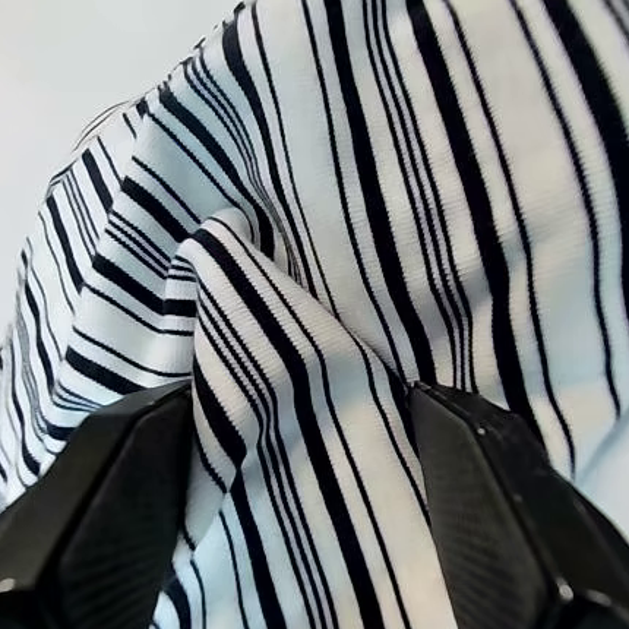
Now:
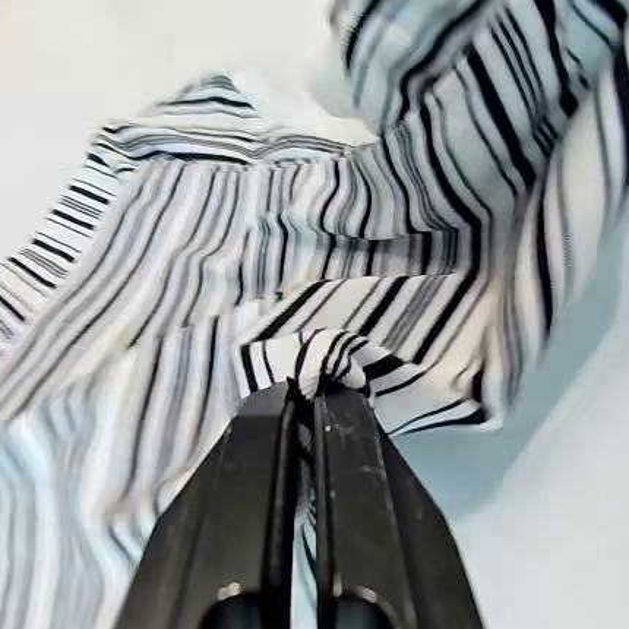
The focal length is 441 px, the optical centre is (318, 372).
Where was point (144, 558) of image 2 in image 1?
on the gripper
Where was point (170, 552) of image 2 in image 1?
on the gripper
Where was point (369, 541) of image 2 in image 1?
on the gripper
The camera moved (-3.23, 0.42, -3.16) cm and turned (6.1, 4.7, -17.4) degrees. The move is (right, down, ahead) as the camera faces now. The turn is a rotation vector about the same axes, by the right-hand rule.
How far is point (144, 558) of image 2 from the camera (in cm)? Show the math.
Match in image 1: it moves with the camera, so can't triangulate
Depth by eye: about 5.8 cm
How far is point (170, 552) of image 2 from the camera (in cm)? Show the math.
Match in image 1: it moves with the camera, so can't triangulate
Depth by eye: about 5.7 cm
